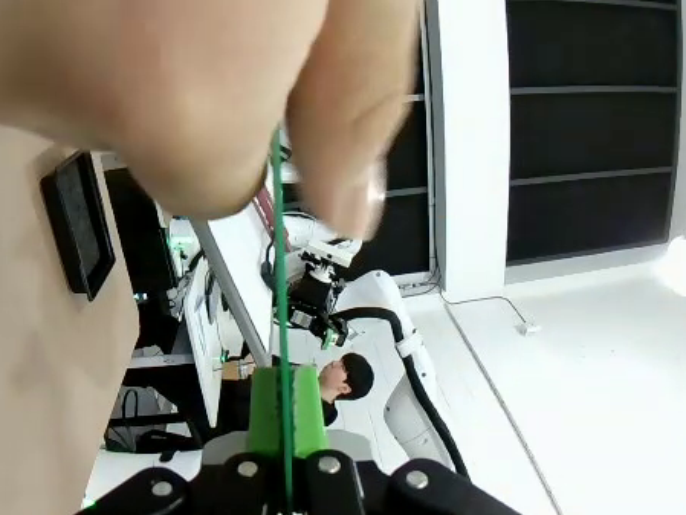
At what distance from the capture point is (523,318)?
16.359 ft

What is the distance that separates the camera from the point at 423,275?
5.578 metres

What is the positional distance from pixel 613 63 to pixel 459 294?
2760 millimetres

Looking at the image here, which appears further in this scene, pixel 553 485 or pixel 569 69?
pixel 569 69

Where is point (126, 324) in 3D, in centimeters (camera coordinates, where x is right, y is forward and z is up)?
(-37.3, 90.1, -11.8)

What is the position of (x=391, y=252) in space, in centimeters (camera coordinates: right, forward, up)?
(48.9, 550.5, 4.5)

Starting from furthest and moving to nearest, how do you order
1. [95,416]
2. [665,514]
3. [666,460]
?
[666,460] → [665,514] → [95,416]

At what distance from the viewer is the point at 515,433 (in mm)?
3743

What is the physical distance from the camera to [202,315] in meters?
2.169

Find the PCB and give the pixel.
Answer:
(284, 333)

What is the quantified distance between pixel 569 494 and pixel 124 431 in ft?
9.131

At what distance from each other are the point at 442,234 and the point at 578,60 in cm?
213.7

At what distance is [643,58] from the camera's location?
470.9 cm

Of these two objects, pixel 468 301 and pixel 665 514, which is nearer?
pixel 665 514

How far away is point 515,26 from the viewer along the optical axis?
4493 millimetres

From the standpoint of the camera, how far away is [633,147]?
202.70 inches

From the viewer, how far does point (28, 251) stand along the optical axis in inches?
22.35

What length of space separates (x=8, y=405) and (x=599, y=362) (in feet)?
15.086
